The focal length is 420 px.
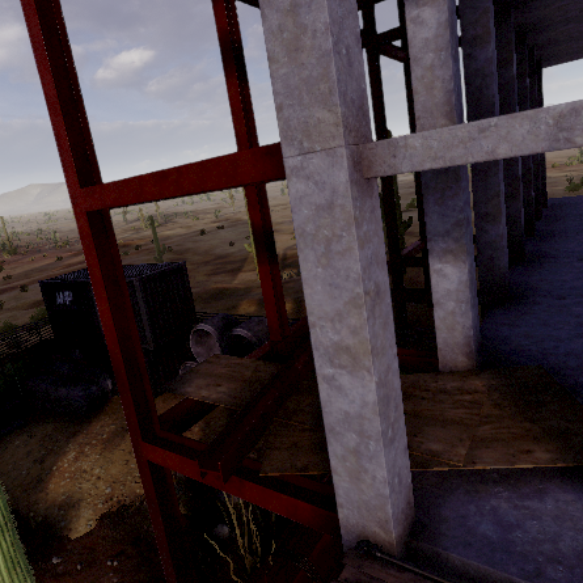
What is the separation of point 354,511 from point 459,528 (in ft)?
3.71

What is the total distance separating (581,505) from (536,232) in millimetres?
15619

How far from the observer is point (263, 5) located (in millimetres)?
3322

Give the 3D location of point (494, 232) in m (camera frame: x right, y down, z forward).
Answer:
(4.89, -1.46, 10.34)

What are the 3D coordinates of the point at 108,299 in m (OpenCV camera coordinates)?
(-2.73, 0.10, 6.12)

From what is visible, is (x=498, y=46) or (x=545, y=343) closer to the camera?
(x=545, y=343)

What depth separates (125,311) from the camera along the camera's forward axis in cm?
653

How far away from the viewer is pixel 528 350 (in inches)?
321

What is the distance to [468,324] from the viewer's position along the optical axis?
733cm

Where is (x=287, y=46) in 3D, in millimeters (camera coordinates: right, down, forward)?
(-35, -2026, 3326)

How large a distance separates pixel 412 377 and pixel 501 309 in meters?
4.22

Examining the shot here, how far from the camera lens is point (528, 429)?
18.7ft

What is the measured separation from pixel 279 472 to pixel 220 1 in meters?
8.61

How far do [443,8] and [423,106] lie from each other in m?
1.36

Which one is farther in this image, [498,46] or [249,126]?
[498,46]

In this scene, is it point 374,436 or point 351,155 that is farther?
point 374,436

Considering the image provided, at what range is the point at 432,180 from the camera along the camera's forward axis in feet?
22.6

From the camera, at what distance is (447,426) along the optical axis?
5953 millimetres

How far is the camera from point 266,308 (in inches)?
387

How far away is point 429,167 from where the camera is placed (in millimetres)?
3340

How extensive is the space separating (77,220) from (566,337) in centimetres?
897

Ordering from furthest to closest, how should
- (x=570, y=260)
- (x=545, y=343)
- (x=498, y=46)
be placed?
(x=570, y=260), (x=498, y=46), (x=545, y=343)

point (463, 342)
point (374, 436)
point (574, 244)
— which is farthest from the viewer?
point (574, 244)
